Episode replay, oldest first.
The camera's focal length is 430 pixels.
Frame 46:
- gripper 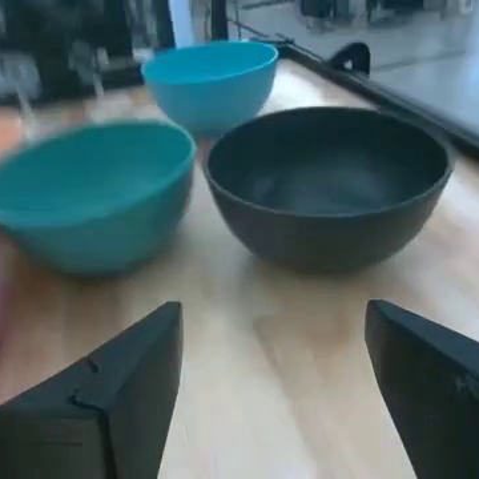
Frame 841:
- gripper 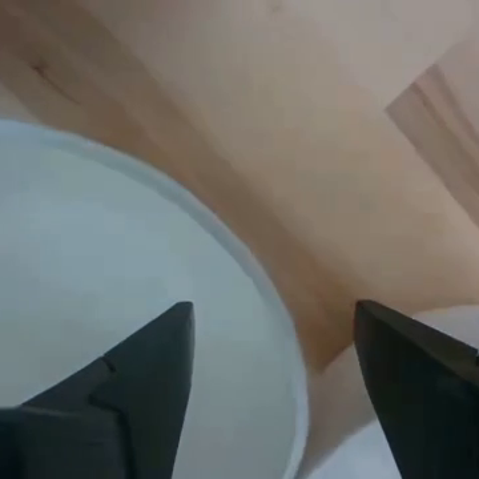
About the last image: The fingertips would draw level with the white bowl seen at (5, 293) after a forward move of 5.3 centimetres.
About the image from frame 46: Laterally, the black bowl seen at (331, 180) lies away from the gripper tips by 6.6 centimetres to the right.
